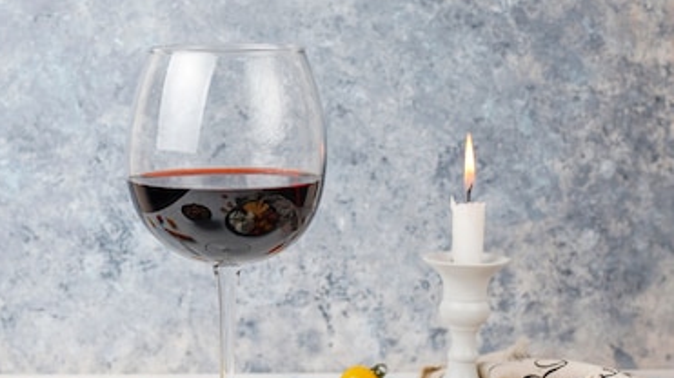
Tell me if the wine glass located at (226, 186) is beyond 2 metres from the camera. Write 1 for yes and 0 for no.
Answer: 0
